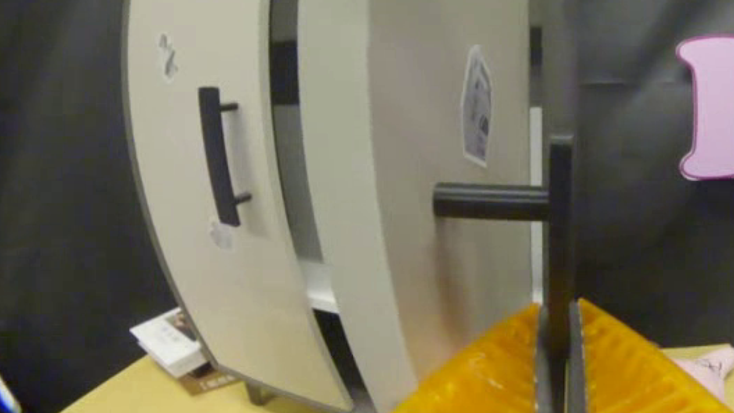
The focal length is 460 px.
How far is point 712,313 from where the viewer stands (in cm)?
69.9

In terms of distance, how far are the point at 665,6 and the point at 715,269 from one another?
60.8cm

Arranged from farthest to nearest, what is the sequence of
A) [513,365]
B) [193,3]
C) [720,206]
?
[720,206], [193,3], [513,365]

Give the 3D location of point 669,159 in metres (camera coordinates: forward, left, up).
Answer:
(0.669, -0.543, 0.087)

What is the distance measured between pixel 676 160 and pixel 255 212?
2.330 feet

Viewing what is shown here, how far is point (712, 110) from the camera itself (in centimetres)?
59.0

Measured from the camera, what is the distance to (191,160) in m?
0.451

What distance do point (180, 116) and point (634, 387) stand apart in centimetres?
46.3

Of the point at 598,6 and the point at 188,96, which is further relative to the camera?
the point at 598,6

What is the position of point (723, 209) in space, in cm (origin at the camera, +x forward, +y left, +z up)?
(64.0, -65.1, -3.1)

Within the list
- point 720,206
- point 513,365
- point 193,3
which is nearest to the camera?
point 513,365

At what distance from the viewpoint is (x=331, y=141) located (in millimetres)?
98

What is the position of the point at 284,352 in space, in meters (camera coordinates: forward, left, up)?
(0.508, 0.113, -0.194)

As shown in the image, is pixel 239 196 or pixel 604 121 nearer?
pixel 239 196

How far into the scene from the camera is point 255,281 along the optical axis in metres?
0.479

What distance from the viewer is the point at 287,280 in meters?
0.463

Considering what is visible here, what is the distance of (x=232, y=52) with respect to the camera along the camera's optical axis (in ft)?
1.335

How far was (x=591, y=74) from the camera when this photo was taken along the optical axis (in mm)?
700

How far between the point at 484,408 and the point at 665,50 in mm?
814

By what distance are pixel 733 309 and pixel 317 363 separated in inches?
31.90

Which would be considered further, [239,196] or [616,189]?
[616,189]

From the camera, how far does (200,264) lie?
0.499 metres

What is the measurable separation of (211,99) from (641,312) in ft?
2.849
